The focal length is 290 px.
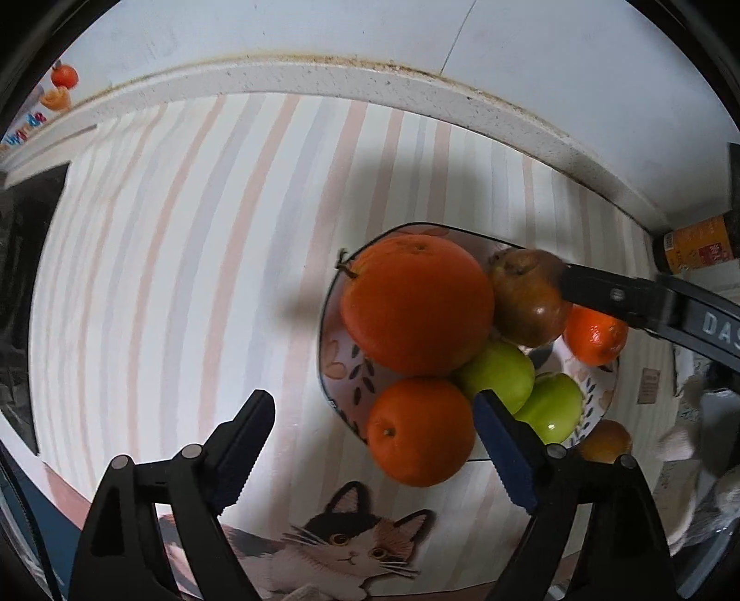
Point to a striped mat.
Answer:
(185, 278)

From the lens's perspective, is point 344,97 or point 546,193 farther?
point 546,193

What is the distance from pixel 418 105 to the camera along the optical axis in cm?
20.6

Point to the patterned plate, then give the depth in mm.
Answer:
[342,365], 173 mm

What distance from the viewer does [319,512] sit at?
18.0cm

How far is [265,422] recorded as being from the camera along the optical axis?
101mm

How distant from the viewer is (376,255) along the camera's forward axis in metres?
0.132

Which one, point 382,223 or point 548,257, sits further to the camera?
point 382,223

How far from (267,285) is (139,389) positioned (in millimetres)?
144

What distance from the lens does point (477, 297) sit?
13.1cm

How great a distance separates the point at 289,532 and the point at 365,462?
9.5 cm

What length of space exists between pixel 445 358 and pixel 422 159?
0.172 meters

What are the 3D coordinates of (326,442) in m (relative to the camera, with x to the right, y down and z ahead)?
(-0.033, 0.092, 0.186)

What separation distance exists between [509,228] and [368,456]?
0.219 meters

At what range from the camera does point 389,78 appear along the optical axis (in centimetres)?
17.9

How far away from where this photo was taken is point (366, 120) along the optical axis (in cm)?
21.0

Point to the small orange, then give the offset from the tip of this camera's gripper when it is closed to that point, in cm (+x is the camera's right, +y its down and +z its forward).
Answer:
(419, 432), offset (2.3, 2.2, -0.4)

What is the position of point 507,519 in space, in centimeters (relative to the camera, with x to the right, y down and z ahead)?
(13.1, 19.9, 19.8)

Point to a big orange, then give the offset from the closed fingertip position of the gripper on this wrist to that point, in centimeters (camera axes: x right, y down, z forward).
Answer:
(416,303), offset (2.0, -3.9, -0.9)

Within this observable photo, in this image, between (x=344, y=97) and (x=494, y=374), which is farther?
(x=344, y=97)

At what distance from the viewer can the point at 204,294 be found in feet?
0.600

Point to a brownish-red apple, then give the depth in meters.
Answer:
(527, 296), 0.146 meters
